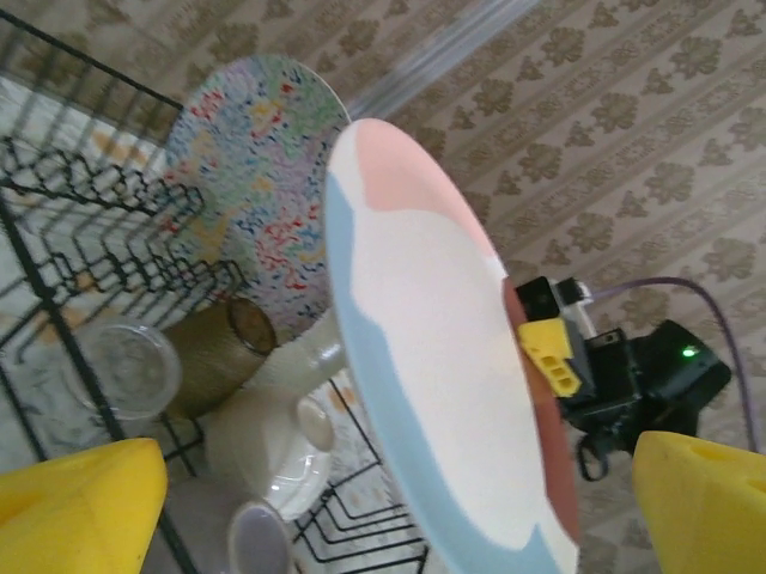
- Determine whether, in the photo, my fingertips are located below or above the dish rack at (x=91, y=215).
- In the photo, the fingertips are below the dish rack at (x=91, y=215).
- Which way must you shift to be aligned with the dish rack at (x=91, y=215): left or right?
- Confirmed: left.
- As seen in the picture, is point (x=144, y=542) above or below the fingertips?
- Point (x=144, y=542) appears below the fingertips in the picture.
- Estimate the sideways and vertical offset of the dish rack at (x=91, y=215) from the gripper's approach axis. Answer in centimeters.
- The gripper should go 27.3 centimeters to the left and 5.3 centimeters down.
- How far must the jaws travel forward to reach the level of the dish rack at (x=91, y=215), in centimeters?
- Around 33.8 centimeters to go.
